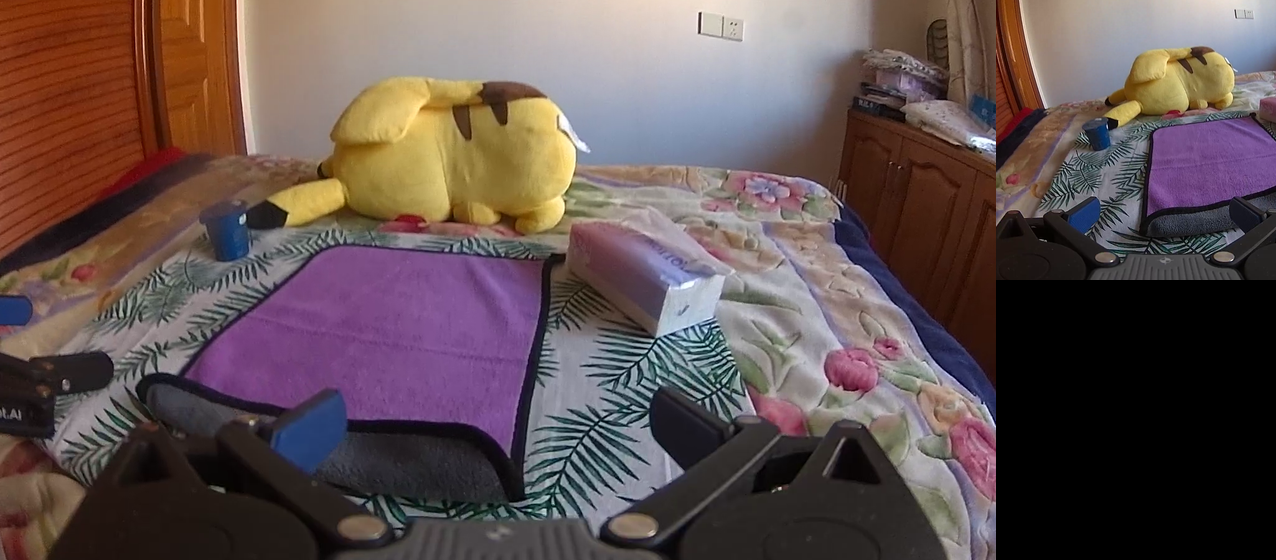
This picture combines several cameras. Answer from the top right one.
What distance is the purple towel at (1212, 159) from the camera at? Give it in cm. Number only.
36.2
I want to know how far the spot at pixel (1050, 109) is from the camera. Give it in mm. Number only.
917
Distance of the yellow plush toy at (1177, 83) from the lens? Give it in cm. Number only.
62.6
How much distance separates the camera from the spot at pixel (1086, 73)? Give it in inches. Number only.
66.0
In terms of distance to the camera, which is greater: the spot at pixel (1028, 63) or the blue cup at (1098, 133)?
spot at pixel (1028, 63)
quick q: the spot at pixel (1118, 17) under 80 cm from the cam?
No
